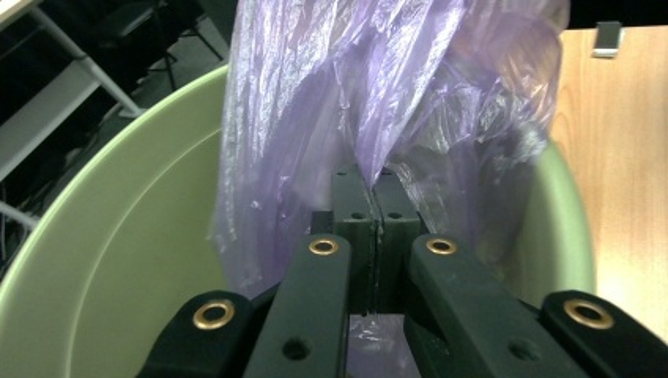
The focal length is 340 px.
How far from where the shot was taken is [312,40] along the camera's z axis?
0.397ft

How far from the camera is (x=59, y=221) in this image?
0.162 m

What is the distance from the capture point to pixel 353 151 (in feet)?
0.386

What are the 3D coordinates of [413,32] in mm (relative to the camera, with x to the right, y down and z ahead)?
(24, -48, 105)

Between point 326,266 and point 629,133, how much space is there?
0.366 meters

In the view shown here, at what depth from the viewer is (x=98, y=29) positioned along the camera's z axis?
5.421 ft

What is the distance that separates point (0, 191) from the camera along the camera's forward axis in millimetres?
1572

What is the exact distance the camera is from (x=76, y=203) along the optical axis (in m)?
0.169

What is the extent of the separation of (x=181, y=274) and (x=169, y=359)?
7.14 inches

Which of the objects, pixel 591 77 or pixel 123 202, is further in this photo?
pixel 591 77

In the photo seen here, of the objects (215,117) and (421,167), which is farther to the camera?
(215,117)

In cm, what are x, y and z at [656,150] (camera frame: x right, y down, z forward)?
(27.5, -3.3, 29.0)

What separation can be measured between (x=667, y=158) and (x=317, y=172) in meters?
0.327

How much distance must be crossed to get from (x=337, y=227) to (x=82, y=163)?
7.151ft

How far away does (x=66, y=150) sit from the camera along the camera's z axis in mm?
1845

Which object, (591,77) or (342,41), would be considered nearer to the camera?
(342,41)

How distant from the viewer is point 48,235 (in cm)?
15.7

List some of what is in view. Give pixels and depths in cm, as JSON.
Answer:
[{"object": "purple bag", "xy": [378, 103], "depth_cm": 10.7}]
